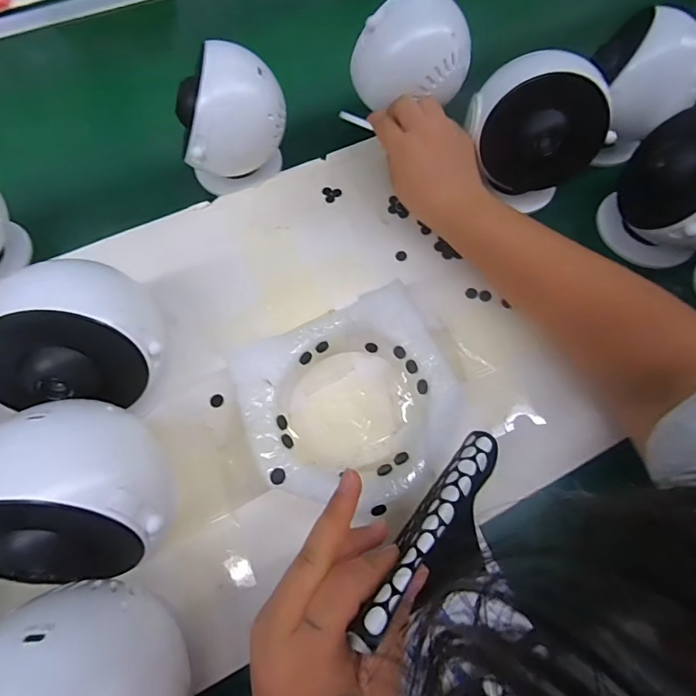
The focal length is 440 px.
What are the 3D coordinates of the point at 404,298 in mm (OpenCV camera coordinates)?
(43, -40, 338)

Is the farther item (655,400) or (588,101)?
(588,101)

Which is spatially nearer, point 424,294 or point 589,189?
point 424,294

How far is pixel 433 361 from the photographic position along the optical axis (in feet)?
1.06

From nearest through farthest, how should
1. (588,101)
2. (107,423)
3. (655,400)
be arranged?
(107,423) → (655,400) → (588,101)

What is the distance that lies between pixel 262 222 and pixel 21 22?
19.36 inches

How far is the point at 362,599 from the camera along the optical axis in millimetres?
210

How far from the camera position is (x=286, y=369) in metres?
0.32

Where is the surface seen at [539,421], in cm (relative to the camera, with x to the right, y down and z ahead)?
(14.4, 5.2, 34.5)

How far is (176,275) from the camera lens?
377 millimetres

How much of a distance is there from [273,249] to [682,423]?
0.32 m

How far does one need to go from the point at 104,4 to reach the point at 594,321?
686 millimetres

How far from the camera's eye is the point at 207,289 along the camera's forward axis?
1.236ft

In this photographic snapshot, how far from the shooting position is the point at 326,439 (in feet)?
1.12

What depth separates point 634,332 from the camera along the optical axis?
302 mm

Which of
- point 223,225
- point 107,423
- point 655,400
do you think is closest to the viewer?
point 107,423

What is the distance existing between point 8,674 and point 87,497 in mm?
70

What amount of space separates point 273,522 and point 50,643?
14.6 centimetres

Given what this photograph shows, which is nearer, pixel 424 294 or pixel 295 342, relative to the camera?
pixel 295 342

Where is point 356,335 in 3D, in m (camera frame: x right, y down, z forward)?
(0.006, -0.011, 0.337)

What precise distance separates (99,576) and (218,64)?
0.35 meters

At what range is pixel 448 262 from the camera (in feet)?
1.29

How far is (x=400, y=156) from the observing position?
0.35 m
